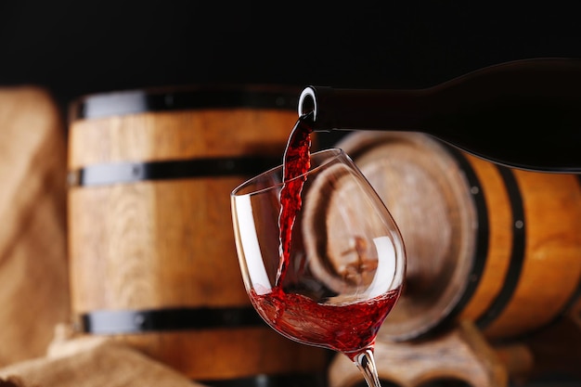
est. length of the glass rim (cm) = 6.7
